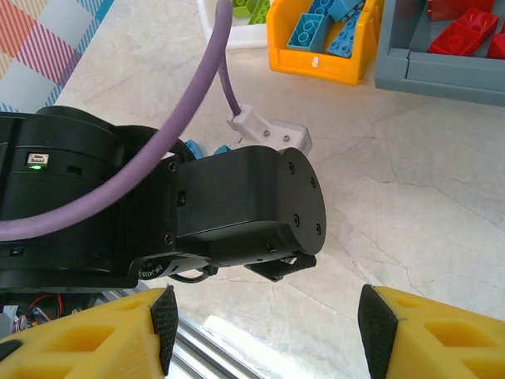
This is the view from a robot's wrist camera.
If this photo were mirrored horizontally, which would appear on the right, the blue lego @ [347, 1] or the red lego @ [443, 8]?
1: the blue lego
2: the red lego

1: the blue lego

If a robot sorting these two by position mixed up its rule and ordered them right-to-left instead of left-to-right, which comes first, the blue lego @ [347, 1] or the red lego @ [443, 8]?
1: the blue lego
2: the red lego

2: the red lego

